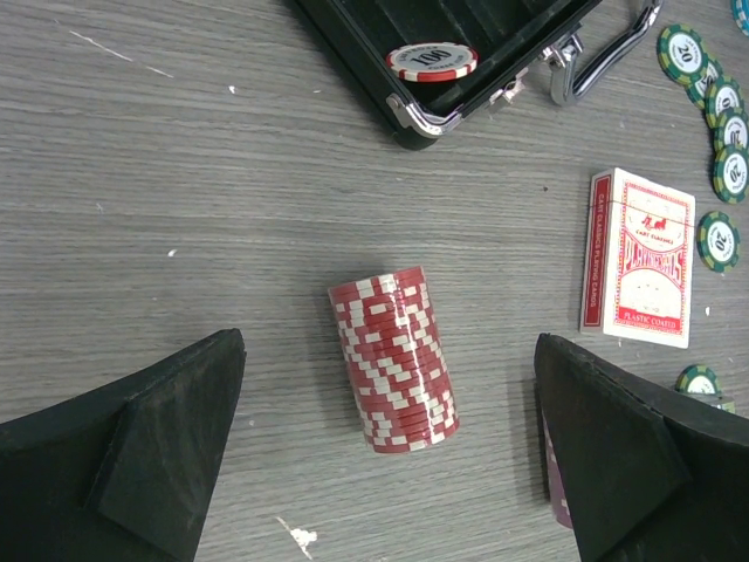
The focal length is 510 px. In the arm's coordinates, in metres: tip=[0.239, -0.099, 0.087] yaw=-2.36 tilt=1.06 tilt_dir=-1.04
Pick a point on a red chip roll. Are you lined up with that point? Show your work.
Red chip roll: pixel (380, 305)
Spot straight below the gripper: (317, 347)
Gap right in the picture ≈ 0.013 m
Gap up in the picture ≈ 0.016 m
Picture right, in the arm's axes = (cos(yaw), sin(yaw)) = (cos(-2.36), sin(-2.36)) = (-0.710, -0.704)
Picture up, in the arm's axes = (-sin(yaw), cos(yaw)) = (0.704, -0.710)
Move = gap right × picture right + gap up × picture up = 0.013 × (-0.710, -0.704) + 0.016 × (0.704, -0.710) = (0.002, -0.021) m
Target = tip + move = (0.239, -0.099) + (0.002, -0.021) = (0.241, -0.120) m
Distance to move = √(0.002² + (-0.021)²) = 0.021 m
Lined up (within 0.02 m)? 0.021 ≥ 0.02, so no
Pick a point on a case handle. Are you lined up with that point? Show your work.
Case handle: pixel (570, 84)
Spot straight below the gripper: (317, 347)
Gap right in the picture ≈ 0.123 m
Gap up in the picture ≈ 0.135 m
Picture right, in the arm's axes = (cos(yaw), sin(yaw)) = (cos(-2.36), sin(-2.36)) = (-0.710, -0.704)
Picture up, in the arm's axes = (-sin(yaw), cos(yaw)) = (0.704, -0.710)
Move = gap right × picture right + gap up × picture up = 0.123 × (-0.710, -0.704) + 0.135 × (0.704, -0.710) = (0.008, -0.182) m
Target = tip + move = (0.239, -0.099) + (0.008, -0.182) = (0.247, -0.281) m
Distance to move = √(0.008² + (-0.182)²) = 0.182 m
Lined up (within 0.02 m)? 0.182 ≥ 0.02, so no
